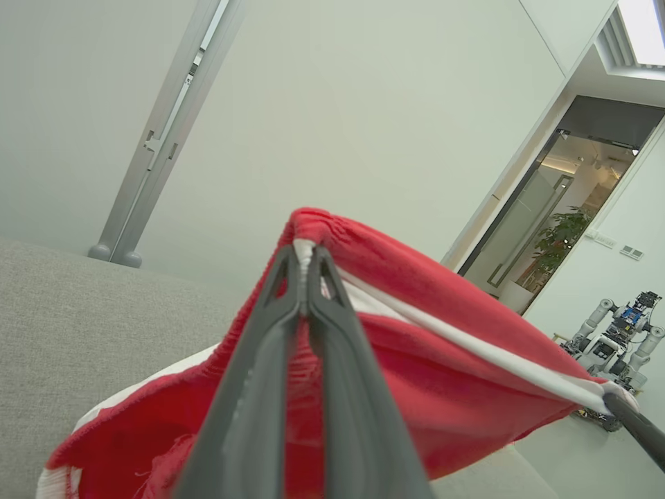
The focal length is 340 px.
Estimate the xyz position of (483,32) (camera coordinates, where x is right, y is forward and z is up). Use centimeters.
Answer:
(39.5, 89.4, 56.7)

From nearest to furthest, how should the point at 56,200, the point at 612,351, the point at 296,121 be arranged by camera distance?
1. the point at 56,200
2. the point at 296,121
3. the point at 612,351

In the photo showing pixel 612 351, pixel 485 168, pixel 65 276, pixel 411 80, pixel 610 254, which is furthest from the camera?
pixel 610 254

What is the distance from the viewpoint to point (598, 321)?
272.8 cm

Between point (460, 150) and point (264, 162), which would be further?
point (460, 150)

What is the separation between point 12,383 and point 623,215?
4093 millimetres

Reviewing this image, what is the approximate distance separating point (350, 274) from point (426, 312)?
35 millimetres

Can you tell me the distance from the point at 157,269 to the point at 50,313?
19.64 inches

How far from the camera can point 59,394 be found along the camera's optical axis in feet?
0.743

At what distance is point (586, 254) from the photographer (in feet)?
10.913

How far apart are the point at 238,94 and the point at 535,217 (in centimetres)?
420.3

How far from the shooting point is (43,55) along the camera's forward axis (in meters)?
0.479

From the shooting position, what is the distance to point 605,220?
326.8 cm

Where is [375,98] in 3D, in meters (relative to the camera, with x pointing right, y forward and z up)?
(0.105, 0.828, 0.372)

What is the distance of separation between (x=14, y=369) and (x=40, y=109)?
517mm

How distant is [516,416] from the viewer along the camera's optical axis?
15.7 centimetres

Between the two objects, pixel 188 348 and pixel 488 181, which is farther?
pixel 488 181

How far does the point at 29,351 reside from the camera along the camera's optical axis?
0.237m

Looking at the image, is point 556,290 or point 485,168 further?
point 556,290

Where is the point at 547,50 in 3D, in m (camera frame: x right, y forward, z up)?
(0.641, 1.036, 0.594)

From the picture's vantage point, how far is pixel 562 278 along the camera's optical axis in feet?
11.300

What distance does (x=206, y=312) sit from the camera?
423 mm

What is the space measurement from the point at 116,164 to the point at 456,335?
69.6 cm
